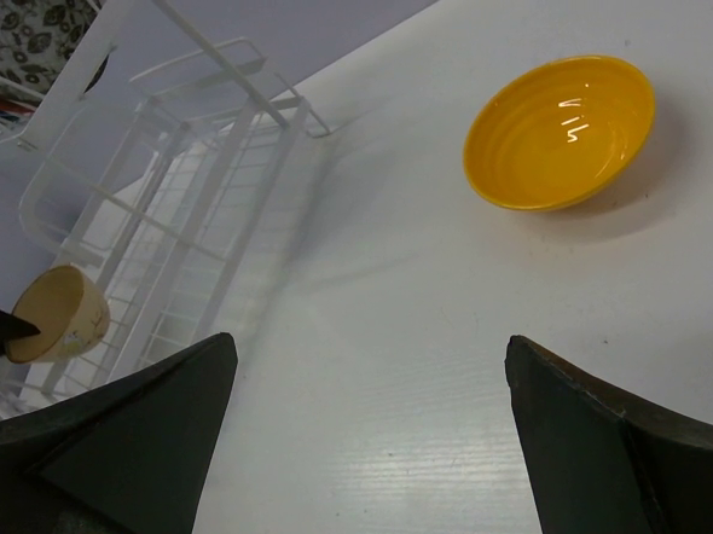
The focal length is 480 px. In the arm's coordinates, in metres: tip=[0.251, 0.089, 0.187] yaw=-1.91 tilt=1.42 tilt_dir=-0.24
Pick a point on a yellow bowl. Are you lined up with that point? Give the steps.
Yellow bowl: at (558, 133)
Spot straight below the gripper: (548, 446)
Error right in the image ≈ 0.051 m
Error up in the image ≈ 0.219 m
Image right, in the arm's axes = (cos(yaw), sin(yaw)) = (cos(-1.91), sin(-1.91)) = (-0.333, -0.943)
Image up, in the arm's axes = (-sin(yaw), cos(yaw)) = (0.943, -0.333)
Move = error right × image right + error up × image up = 0.051 × (-0.333, -0.943) + 0.219 × (0.943, -0.333) = (0.190, -0.121) m
Target = tip + move = (0.251, 0.089) + (0.190, -0.121) = (0.441, -0.032) m
Distance to move = √(0.190² + (-0.121)²) = 0.225 m
Lined up (within 0.02 m)? 0.225 ≥ 0.02, so no
